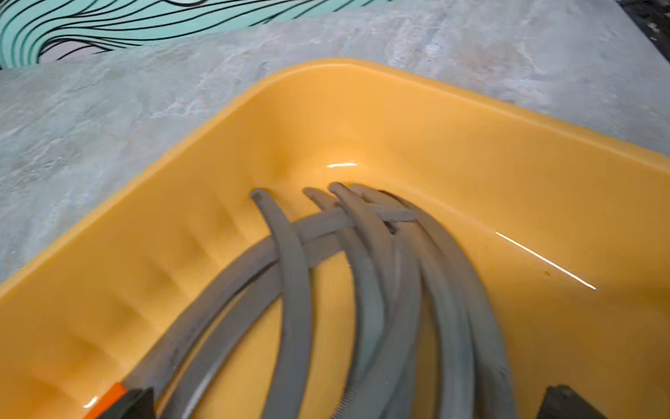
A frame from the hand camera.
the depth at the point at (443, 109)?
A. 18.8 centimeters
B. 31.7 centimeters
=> A
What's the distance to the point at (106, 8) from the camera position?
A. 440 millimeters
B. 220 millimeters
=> A
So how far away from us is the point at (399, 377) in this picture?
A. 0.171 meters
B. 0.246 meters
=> A
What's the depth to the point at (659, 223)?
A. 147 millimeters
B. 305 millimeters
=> A
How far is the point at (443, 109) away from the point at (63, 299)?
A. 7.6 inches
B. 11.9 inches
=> A
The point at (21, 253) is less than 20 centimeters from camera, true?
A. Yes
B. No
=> B
